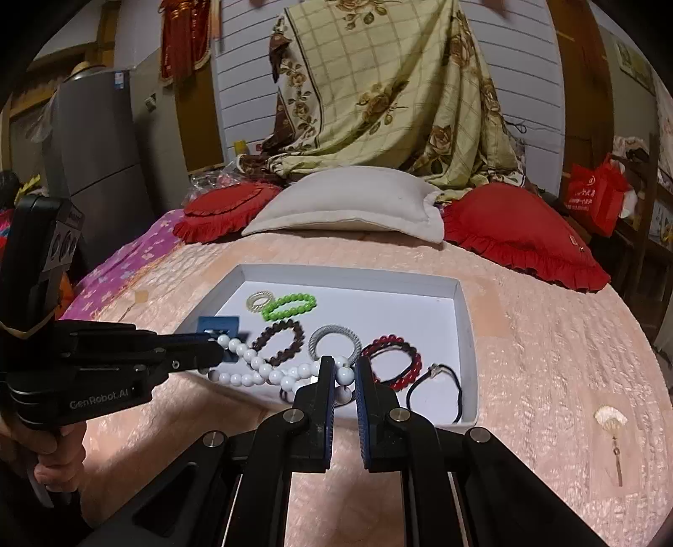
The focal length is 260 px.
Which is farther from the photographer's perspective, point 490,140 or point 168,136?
point 168,136

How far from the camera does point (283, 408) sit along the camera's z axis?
0.207 m

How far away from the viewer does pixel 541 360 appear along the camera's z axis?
0.228m

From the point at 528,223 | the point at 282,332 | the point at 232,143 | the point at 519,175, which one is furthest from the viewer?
the point at 232,143

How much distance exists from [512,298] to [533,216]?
0.210 m

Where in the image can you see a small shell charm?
(610, 420)

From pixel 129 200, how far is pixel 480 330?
173.1 cm

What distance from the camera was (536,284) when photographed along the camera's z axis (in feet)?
1.121

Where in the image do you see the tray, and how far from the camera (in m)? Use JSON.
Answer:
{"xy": [467, 336], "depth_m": 0.251}

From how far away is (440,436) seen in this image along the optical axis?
7.2 cm

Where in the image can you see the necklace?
(260, 370)

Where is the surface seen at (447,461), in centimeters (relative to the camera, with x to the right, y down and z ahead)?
(3.3, 4.9, 6.3)

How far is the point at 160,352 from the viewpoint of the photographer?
0.396 ft

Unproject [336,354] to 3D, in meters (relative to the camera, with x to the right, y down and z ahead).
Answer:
(-0.003, 0.059, 0.275)

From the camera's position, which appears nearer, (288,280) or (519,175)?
(288,280)

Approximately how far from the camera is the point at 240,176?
36.16 inches

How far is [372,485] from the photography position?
162mm

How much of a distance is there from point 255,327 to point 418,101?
891mm

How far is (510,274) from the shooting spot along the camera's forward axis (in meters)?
0.370

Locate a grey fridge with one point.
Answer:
(92, 168)

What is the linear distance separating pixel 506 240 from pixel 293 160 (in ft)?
2.692

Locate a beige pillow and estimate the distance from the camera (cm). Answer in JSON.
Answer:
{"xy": [349, 202], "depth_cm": 46.7}
